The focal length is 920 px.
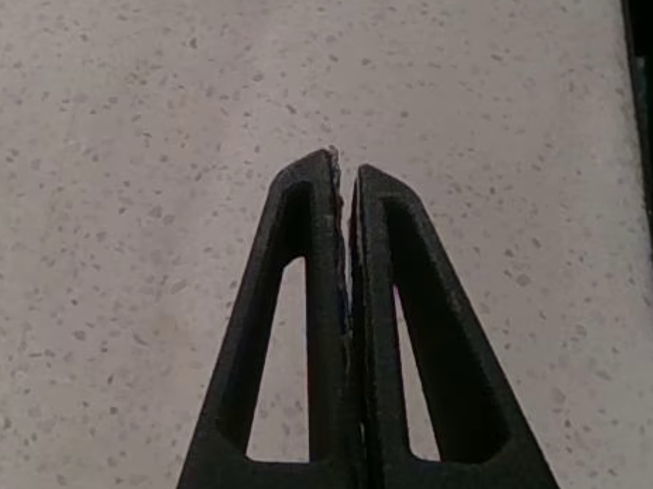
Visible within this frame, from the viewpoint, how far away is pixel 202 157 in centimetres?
32.4

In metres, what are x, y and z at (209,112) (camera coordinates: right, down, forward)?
(-0.044, -0.049, 0.334)

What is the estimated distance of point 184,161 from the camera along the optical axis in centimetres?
32.3

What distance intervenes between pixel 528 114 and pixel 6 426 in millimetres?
217

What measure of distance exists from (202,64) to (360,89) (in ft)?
0.199

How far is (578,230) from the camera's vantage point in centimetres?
33.0

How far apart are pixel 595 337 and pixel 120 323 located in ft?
0.513

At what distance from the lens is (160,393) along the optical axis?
0.285 m

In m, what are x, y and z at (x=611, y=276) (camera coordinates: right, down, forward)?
(0.096, 0.011, 0.323)

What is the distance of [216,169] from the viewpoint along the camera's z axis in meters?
0.323

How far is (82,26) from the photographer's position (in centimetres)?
34.6

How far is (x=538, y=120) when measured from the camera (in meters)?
0.352

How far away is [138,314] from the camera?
0.967 feet

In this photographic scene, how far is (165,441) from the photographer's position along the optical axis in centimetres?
27.8

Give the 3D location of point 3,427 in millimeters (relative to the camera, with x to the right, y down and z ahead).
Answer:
(-99, 56, 273)

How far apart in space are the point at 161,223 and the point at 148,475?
0.280 feet
